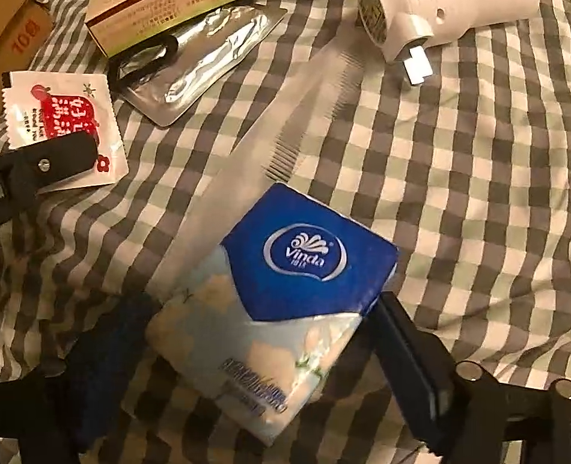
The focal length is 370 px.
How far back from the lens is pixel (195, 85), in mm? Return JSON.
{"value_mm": 168}
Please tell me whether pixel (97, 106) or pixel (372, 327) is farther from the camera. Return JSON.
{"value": "pixel (97, 106)"}
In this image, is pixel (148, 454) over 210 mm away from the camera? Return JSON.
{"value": false}
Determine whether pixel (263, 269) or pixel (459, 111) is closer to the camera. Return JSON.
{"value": "pixel (263, 269)"}
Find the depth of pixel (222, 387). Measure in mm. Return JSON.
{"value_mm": 97}
